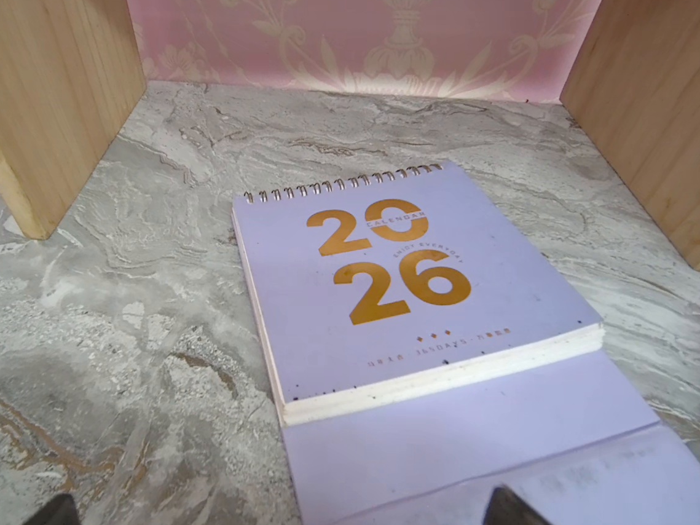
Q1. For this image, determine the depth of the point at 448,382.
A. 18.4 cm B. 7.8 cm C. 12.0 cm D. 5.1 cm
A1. A

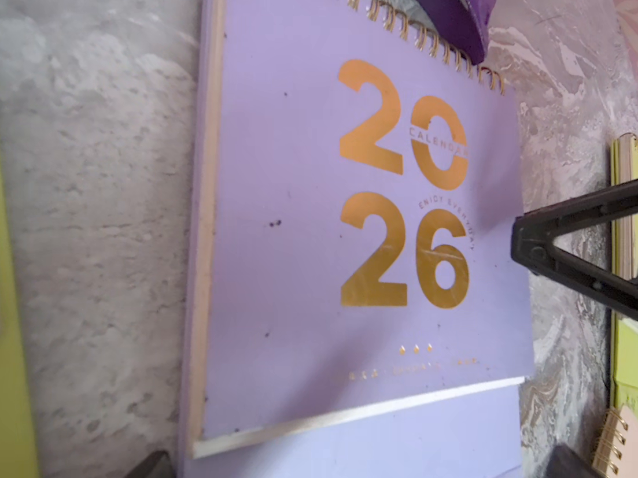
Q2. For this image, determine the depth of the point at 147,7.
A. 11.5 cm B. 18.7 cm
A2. A

